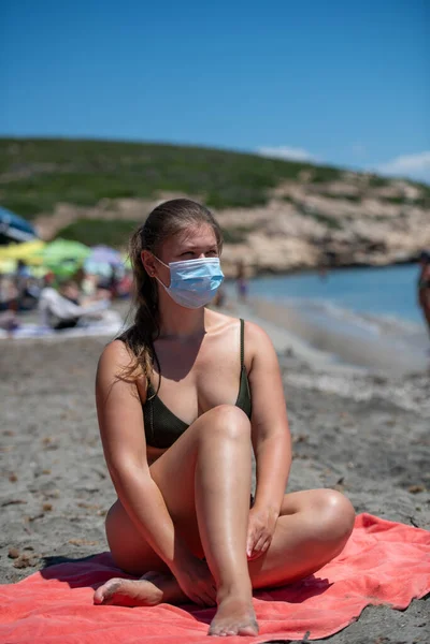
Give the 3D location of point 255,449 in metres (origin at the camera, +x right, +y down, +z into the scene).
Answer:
(0.16, 0.52, 2.98)

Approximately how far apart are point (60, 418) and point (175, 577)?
3985 millimetres

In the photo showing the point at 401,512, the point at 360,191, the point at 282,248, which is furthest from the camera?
the point at 360,191

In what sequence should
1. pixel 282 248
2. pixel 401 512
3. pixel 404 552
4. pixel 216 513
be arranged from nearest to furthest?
pixel 216 513 → pixel 404 552 → pixel 401 512 → pixel 282 248

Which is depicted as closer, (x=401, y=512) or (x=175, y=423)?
(x=175, y=423)

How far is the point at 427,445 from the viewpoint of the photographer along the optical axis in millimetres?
5781

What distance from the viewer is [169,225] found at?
298cm

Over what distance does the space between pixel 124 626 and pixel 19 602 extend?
51 cm

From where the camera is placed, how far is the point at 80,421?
252 inches

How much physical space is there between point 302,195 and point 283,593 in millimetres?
59203

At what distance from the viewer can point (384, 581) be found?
2.81 meters

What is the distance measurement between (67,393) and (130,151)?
6862cm

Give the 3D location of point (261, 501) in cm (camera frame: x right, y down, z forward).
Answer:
(17, 67, 273)

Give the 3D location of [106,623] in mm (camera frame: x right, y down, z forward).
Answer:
(-370, 1034, 2525)

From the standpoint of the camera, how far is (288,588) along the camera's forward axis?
9.50 feet

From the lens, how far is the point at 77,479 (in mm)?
4715

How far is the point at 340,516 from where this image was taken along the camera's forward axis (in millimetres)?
2766

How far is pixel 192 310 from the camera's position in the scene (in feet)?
10.3

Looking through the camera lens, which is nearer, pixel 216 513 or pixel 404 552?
pixel 216 513

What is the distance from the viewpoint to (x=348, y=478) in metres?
4.68

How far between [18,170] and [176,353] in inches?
2478

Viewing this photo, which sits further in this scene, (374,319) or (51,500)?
(374,319)

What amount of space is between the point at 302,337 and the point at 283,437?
13.1 meters
